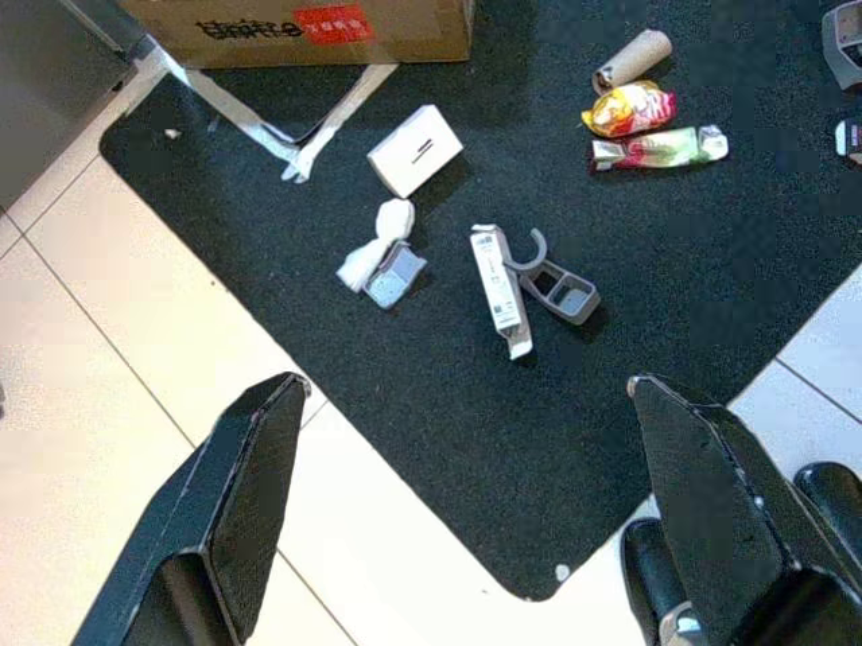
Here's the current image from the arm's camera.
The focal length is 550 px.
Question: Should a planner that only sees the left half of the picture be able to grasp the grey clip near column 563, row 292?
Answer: No.

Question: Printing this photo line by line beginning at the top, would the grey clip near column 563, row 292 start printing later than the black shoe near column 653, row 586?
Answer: No.

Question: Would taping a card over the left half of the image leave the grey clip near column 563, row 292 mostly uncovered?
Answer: Yes.

